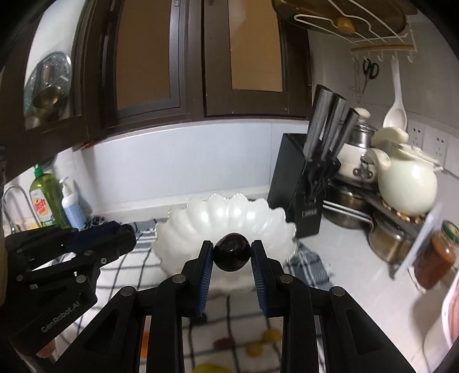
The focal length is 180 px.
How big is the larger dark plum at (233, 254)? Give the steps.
True size ≈ 2.4 cm
Endpoints: (219, 240), (244, 265)
Apparent size = sqrt((244 - 219)^2 + (265 - 240)^2) = 35 px
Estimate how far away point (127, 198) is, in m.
0.453
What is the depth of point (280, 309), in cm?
6.4
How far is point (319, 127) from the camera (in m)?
0.243
